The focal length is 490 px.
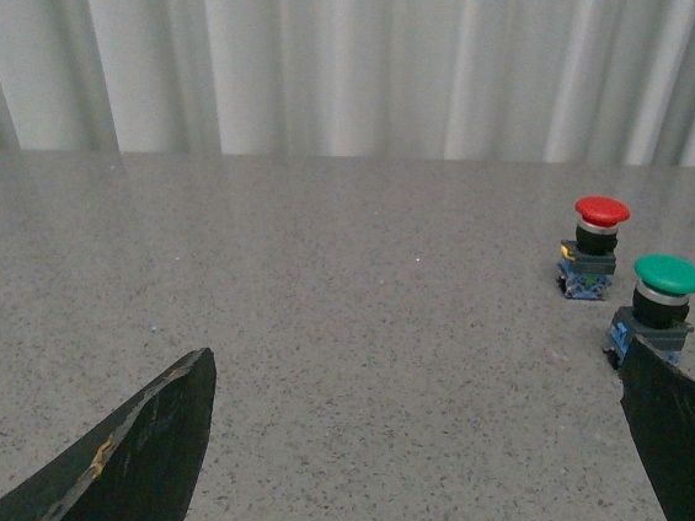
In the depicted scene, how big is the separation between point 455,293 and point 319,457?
18.4cm

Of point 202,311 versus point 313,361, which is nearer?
point 313,361

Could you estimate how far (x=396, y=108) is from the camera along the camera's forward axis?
671 mm

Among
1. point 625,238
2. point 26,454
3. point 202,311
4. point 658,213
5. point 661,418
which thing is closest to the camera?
point 661,418

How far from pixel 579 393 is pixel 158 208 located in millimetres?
450

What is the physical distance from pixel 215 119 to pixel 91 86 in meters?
0.18

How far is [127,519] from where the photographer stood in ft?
0.23

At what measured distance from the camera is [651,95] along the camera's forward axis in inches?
24.53

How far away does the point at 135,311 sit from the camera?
37.4 centimetres

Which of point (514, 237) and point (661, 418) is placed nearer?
point (661, 418)

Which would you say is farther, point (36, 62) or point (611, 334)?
point (36, 62)

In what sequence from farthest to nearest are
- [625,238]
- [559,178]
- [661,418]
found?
[559,178] → [625,238] → [661,418]

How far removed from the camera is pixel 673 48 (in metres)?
0.59

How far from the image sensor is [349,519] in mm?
228

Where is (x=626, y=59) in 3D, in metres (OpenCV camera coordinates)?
(0.364, -0.263, 0.621)

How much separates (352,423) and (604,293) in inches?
9.13

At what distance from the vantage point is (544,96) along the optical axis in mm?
645

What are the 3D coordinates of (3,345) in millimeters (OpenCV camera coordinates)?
(-235, 58, 341)

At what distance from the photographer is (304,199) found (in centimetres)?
56.1

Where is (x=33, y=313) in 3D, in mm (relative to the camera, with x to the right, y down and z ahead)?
(-235, 40, 373)

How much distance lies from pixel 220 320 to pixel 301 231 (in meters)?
0.15

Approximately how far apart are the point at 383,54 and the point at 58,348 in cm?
50.7

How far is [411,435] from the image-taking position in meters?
0.27
